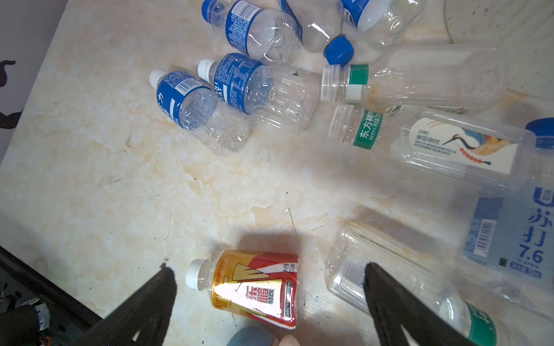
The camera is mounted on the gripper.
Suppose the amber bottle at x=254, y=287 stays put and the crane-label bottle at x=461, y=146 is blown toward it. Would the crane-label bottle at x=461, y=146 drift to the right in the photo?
No
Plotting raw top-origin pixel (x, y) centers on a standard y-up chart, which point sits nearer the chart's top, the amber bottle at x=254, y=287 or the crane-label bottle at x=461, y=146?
The amber bottle
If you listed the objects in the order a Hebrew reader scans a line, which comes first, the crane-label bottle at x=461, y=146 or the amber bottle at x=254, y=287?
The crane-label bottle
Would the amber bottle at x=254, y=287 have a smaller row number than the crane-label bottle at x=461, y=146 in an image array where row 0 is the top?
No
